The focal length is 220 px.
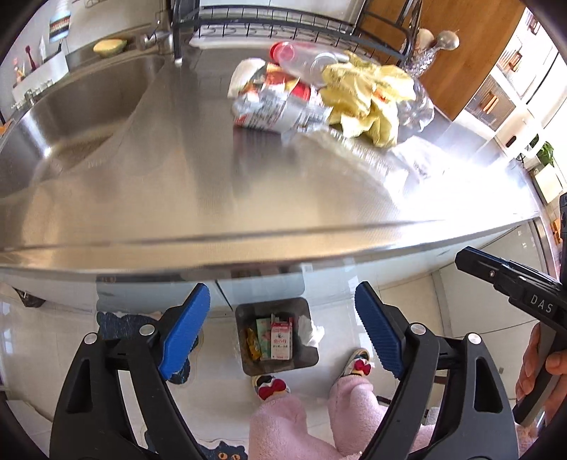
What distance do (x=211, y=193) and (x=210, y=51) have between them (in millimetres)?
323

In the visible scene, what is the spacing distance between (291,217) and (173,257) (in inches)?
3.40

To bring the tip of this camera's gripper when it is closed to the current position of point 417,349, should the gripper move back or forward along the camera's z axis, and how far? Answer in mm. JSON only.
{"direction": "back", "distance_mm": 74}

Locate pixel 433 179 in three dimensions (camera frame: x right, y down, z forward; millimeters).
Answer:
(187, -61, 220)

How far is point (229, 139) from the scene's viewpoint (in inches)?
7.12

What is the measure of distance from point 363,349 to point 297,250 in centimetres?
96.7

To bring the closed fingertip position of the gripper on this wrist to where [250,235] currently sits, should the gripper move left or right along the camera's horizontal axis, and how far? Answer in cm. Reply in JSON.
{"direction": "left", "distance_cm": 2.2}

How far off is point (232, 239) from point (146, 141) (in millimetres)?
135

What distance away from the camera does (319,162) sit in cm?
18.7

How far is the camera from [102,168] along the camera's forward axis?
0.476 feet

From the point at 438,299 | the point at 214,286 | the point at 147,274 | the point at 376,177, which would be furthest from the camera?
the point at 438,299

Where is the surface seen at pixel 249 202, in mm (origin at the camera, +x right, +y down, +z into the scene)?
(-25, -18, 156)

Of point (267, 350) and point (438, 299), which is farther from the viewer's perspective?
point (438, 299)

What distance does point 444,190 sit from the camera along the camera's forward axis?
0.711 ft

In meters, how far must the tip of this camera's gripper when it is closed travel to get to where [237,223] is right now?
0.052

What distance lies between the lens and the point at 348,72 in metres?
0.168

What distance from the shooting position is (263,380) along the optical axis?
717 mm

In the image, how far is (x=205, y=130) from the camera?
0.599 ft

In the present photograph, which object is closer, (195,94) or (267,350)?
(195,94)

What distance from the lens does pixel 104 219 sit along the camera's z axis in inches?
4.99

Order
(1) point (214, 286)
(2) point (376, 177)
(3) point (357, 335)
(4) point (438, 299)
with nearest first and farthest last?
(2) point (376, 177)
(1) point (214, 286)
(3) point (357, 335)
(4) point (438, 299)

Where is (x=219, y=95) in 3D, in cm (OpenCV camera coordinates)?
(-7.5, -15.4, 21.3)

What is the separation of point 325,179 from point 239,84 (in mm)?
146

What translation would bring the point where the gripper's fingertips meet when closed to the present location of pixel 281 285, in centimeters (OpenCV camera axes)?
(-0.4, 6.0, 22.2)

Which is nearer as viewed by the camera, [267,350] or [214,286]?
[214,286]

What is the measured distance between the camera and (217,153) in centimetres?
17.1
